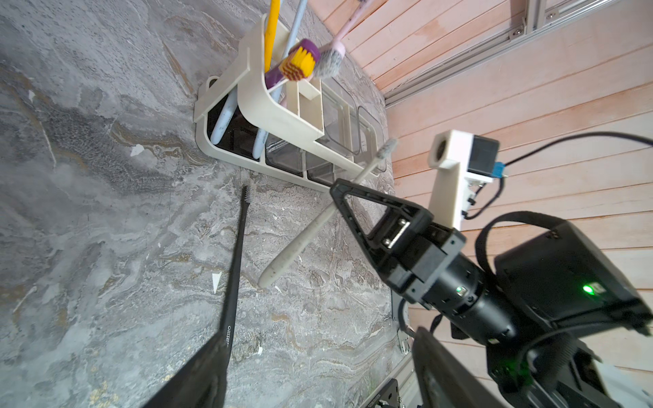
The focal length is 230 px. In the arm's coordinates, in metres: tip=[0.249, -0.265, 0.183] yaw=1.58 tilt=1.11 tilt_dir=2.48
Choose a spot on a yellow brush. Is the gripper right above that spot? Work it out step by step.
Yellow brush: at (273, 16)
Going straight down, the gripper lands at: (167, 312)
Error right in the image ≈ -0.015 m (as if seen from straight overhead; perspective puts the point's pixel right of the landing spot)
Error up in the image ≈ 0.187 m
Image right, in the arm's axes = (cos(yaw), sin(yaw)) = (cos(1.58), sin(1.58)) = (-0.009, 1.000)
Image up, in the arm's axes = (-sin(yaw), cos(yaw)) = (-1.000, -0.009)
Move = error right · image right + error up · image up = -0.015 · (-0.009, 1.000) + 0.187 · (-1.000, -0.009) = (-0.187, -0.017) m
Goal = tip + move = (0.249, -0.265) + (-0.187, -0.017) = (0.062, -0.282) m
Distance to move = √((-0.187)² + (-0.017)²) = 0.188 m
Lined up (within 0.02 m)? 0.188 ≥ 0.02, so no
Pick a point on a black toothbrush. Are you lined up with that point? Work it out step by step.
Black toothbrush: at (228, 319)
Going straight down, the gripper lands at: (167, 312)
Error right in the image ≈ 0.056 m
Error up in the image ≈ -0.010 m
Image right, in the arm's axes = (cos(yaw), sin(yaw)) = (cos(1.58), sin(1.58)) = (-0.009, 1.000)
Image up, in the arm's axes = (-sin(yaw), cos(yaw)) = (-1.000, -0.009)
Move = error right · image right + error up · image up = 0.056 · (-0.009, 1.000) + (-0.010) · (-1.000, -0.009) = (0.009, 0.056) m
Goal = tip + move = (0.249, -0.265) + (0.009, 0.056) = (0.258, -0.209) m
Distance to move = √(0.009² + 0.056²) = 0.057 m
Lined up (within 0.02 m)? 0.057 ≥ 0.02, so no
